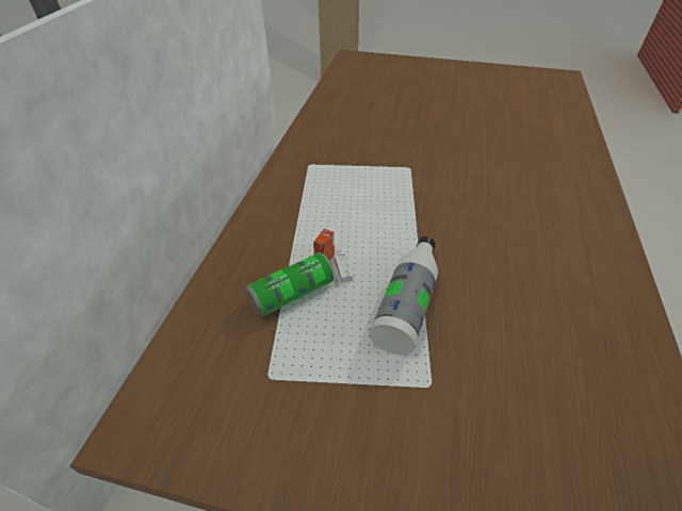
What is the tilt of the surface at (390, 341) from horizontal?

90 deg

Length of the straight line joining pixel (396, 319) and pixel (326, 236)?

20 centimeters

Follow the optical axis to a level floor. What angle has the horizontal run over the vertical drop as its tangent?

44 deg

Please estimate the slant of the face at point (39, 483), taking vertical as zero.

0 deg

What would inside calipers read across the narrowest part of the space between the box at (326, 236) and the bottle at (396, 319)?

12 centimeters

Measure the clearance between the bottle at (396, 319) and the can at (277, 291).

9 centimeters

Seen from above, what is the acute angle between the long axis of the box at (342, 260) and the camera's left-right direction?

77 deg

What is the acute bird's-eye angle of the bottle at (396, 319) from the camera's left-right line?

69 deg

